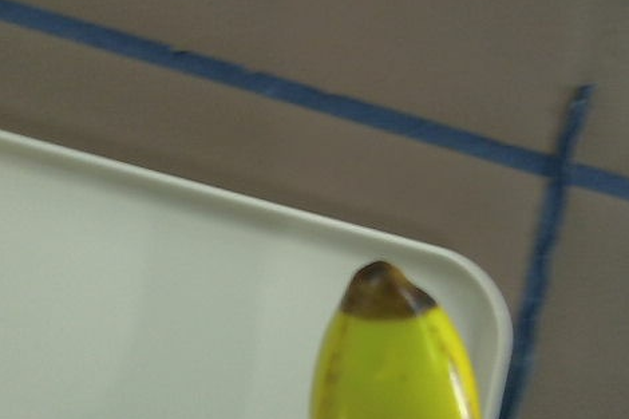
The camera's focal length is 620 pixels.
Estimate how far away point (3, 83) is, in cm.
25.2
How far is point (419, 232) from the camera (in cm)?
25.2
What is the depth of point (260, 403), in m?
0.249
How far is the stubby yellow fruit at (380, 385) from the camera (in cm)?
11.9
